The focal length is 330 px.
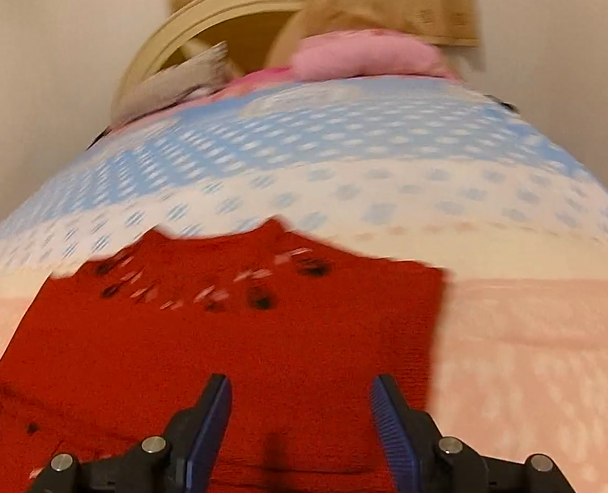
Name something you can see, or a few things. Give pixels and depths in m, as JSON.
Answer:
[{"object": "red garment", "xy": [216, 356], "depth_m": 0.207}]

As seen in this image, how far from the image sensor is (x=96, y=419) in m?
0.171

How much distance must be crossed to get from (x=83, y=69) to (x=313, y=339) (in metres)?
2.290

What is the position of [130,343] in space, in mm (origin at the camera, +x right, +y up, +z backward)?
(-140, -74, -229)

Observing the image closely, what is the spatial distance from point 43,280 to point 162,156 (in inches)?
15.07

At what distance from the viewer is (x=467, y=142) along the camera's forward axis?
450mm

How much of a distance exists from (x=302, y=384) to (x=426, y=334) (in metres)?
0.081

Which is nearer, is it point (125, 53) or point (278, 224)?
point (278, 224)

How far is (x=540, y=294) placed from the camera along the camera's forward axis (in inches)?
8.07

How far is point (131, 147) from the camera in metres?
0.850

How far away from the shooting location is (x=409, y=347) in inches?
7.15

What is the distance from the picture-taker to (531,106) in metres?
1.362

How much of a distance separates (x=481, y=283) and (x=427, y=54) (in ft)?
3.563

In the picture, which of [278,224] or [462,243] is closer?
[462,243]

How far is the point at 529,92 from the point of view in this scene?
131.7 centimetres

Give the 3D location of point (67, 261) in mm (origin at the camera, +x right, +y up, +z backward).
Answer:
(-338, -7, -382)

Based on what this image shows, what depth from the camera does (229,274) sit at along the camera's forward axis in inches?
10.97

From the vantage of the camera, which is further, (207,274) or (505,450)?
(207,274)
